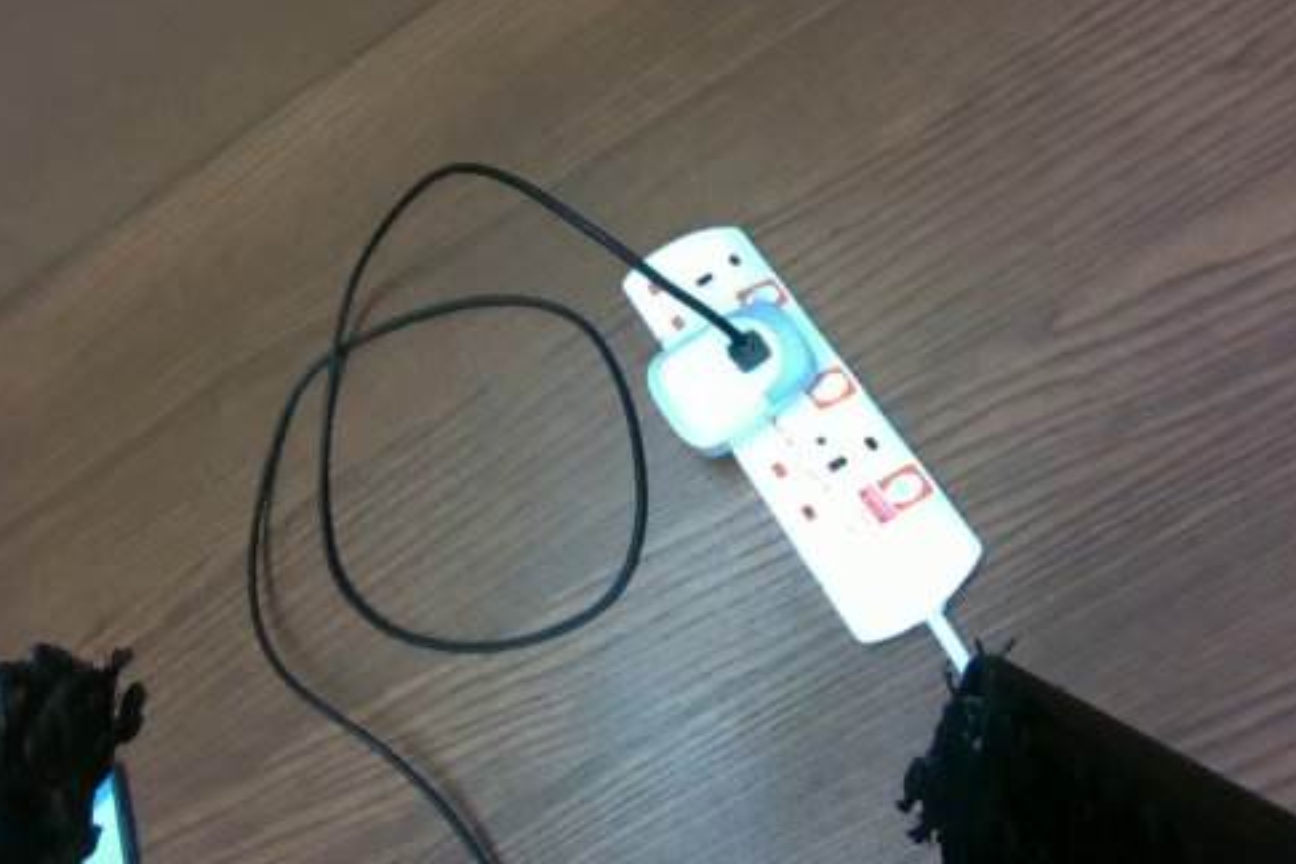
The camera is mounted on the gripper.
<question>How long is it, the plug at pixel [721, 385], in m? Use a full sentence.</question>
<answer>At full length, the plug at pixel [721, 385] measures close to 0.068 m.</answer>
<question>Would the plug at pixel [721, 385] go between two walls 0.03 m apart? Return a boolean.</question>
<answer>False</answer>
<question>What depth does the camera see the plug at pixel [721, 385] at, in m? Use a full sentence.</question>
<answer>The estimated depth of the plug at pixel [721, 385] from the camera is 0.375 m.</answer>
